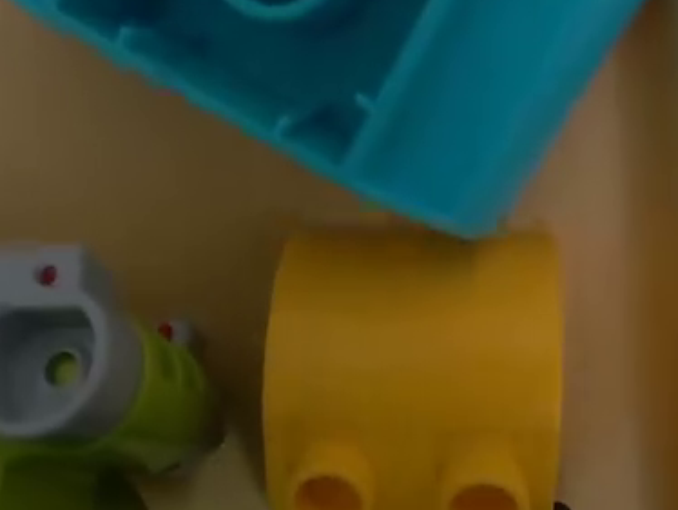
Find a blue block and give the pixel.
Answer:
(533, 51)

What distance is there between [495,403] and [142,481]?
6.3cm

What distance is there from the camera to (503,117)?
6.3 centimetres

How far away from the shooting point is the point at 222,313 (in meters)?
0.10

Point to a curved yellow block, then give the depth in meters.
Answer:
(410,367), 0.071 meters

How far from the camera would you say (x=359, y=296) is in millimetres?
75

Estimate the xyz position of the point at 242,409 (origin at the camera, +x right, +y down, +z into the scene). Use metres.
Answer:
(-0.014, 0.022, 0.101)

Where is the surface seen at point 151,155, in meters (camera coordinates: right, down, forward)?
(-0.024, -0.013, 0.095)

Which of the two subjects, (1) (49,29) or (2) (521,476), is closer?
(2) (521,476)

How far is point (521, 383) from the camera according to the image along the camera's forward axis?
6.9cm

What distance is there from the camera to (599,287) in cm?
8.6

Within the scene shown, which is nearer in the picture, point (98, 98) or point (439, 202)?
point (439, 202)

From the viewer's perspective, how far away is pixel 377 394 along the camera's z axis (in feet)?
0.23

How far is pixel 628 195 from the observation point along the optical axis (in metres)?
0.08

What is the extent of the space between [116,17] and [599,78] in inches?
2.04

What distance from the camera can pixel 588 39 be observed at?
0.200 ft

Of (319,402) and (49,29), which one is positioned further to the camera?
(49,29)

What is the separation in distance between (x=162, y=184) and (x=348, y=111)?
3.7 centimetres
